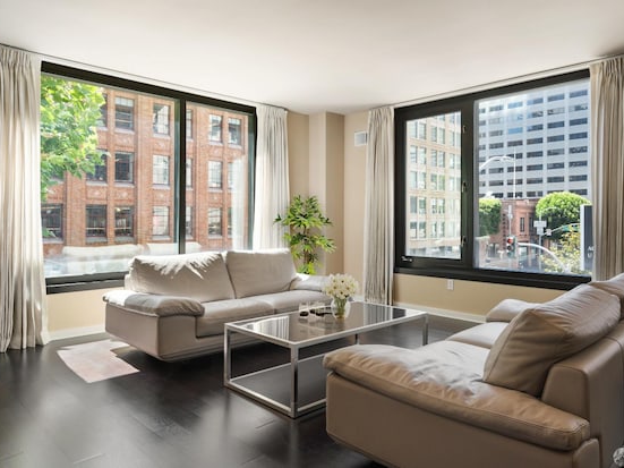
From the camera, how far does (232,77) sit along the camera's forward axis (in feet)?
17.0

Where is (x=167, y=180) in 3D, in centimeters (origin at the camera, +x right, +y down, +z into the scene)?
(-166, -61, 555)

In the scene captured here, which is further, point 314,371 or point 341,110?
point 341,110

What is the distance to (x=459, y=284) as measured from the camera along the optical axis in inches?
221

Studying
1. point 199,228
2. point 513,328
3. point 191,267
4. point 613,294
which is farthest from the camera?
point 199,228

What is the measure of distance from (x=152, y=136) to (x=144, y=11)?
6.66 feet

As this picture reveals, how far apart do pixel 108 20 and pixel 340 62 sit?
206cm

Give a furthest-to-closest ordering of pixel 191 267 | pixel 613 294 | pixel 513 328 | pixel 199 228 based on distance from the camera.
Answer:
1. pixel 199 228
2. pixel 191 267
3. pixel 613 294
4. pixel 513 328

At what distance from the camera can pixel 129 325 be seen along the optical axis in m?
3.98

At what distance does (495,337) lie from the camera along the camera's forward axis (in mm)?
2893

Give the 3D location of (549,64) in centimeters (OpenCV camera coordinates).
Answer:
(232, -166, 460)

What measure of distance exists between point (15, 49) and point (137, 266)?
7.20 ft

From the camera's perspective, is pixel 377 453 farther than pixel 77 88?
No

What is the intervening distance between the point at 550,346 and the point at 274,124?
5.29m

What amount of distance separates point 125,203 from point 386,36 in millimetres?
3204

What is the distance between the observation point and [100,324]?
4924mm

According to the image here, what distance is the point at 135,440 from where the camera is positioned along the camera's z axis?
2.51 m

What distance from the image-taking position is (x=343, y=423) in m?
2.10

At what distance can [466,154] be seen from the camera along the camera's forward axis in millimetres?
5666

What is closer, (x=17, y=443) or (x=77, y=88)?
(x=17, y=443)

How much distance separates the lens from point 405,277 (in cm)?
620

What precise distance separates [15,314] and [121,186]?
161 centimetres

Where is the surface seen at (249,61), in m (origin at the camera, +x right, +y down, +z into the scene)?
(-0.60, -1.67, 4.65)
